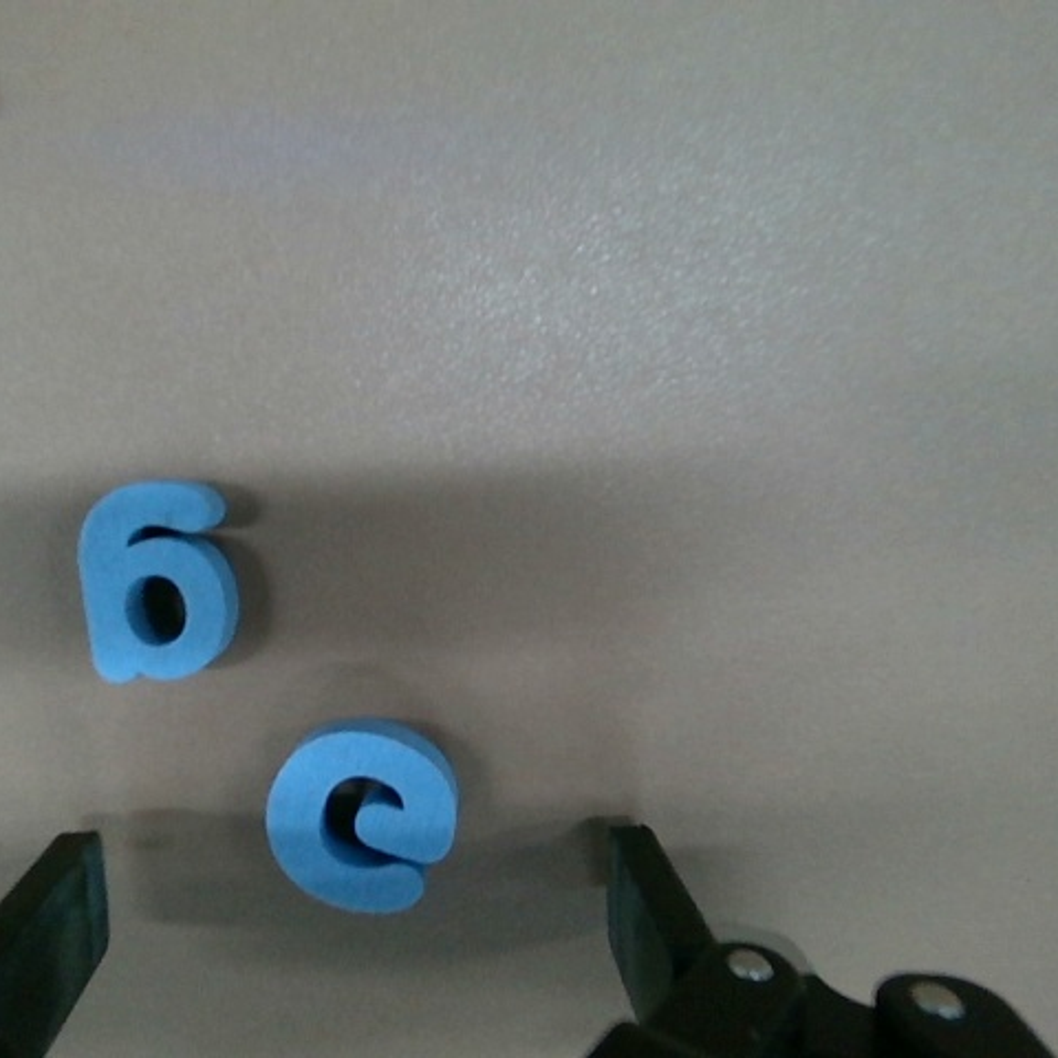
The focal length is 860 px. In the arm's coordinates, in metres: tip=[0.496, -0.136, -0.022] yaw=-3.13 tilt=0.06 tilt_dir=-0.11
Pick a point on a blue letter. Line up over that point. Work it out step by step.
Blue letter: at (157, 585)
Where the gripper would land: (359, 842)
Offset right in the image ~ -0.031 m
Offset up in the image ~ 0.052 m
Image right, in the arm's axes = (cos(yaw), sin(yaw)) = (cos(-3.13), sin(-3.13)) = (-1.000, -0.012)
Image up, in the arm's axes = (-sin(yaw), cos(yaw)) = (0.012, -1.000)
Move = offset right * image right + offset up * image up = -0.031 * (-1.000, -0.012) + 0.052 * (0.012, -1.000) = (0.032, -0.052) m
Goal = tip + move = (0.496, -0.136) + (0.032, -0.052) = (0.528, -0.188) m
Length of the move = sqrt(0.032**2 + (-0.052)**2) = 0.061 m
Lined up before moving (within 0.02 m)? 0.061 >= 0.02, so no
